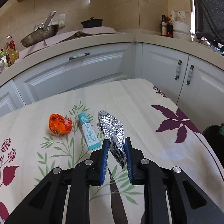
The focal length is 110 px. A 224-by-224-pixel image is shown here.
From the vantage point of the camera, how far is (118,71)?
2.307 feet

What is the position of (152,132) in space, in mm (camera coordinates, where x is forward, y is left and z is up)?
(192, -79, -40)

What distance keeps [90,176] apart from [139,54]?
0.782 meters

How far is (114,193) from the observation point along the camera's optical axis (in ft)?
0.384

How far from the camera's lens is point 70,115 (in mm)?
251

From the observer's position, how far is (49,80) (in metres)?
0.486

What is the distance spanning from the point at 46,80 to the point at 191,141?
2.125 ft

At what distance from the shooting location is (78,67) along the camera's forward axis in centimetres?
54.0

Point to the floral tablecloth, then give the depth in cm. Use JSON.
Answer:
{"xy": [141, 107], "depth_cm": 25.2}

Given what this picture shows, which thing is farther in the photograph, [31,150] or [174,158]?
[31,150]

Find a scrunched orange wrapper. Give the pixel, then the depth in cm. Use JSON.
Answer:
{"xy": [60, 124], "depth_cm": 19.1}

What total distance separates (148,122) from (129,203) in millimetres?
161

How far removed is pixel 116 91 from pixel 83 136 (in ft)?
0.561

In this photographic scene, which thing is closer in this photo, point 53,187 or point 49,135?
point 53,187

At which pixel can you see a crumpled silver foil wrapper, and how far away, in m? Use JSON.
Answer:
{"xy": [112, 127], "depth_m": 0.126}

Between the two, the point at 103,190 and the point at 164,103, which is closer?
the point at 103,190

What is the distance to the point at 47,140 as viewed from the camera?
19.5 cm

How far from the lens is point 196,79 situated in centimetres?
39.2

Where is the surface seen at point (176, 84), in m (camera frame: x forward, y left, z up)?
(0.519, -0.372, 0.166)

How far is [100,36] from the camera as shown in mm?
480
